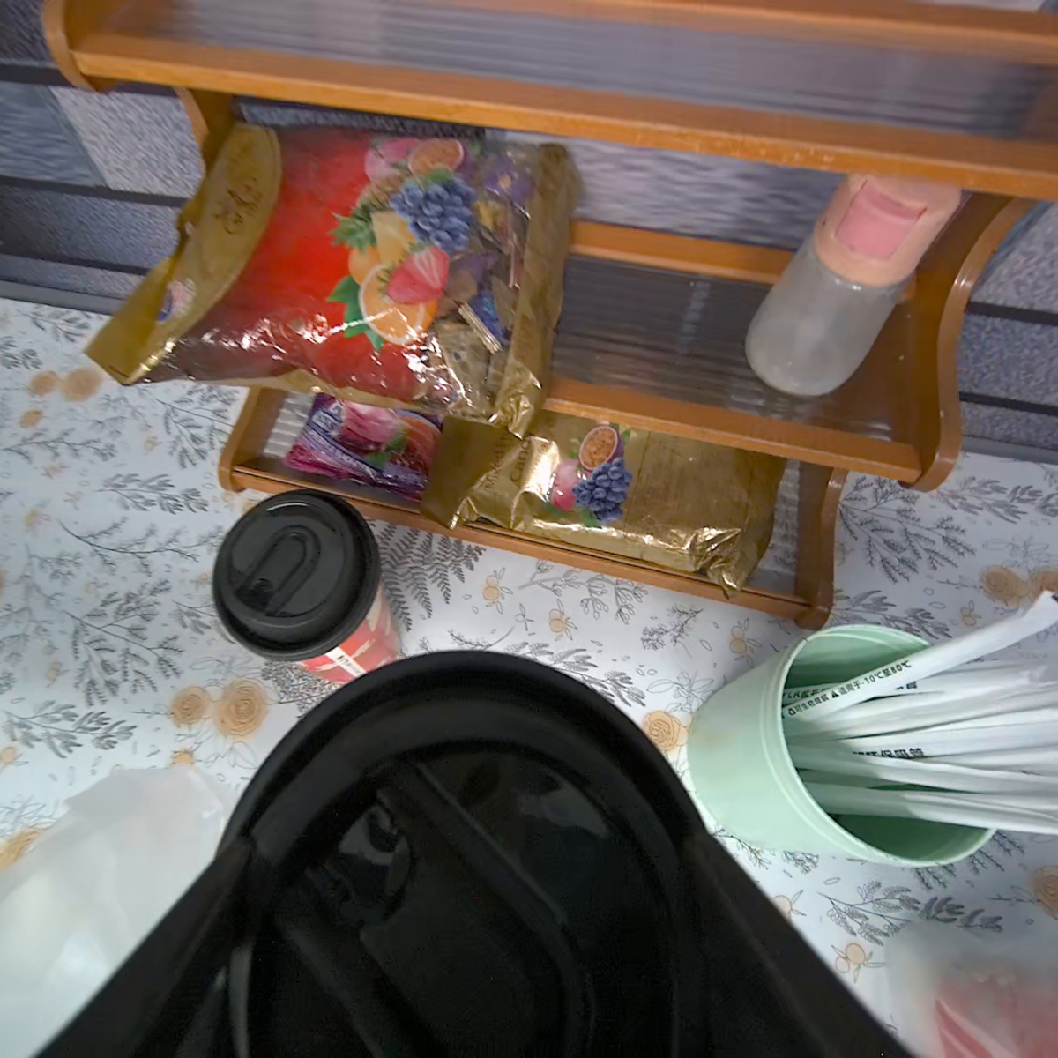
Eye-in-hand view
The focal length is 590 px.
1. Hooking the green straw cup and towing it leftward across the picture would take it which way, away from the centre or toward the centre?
toward the centre
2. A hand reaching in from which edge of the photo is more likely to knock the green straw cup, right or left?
right
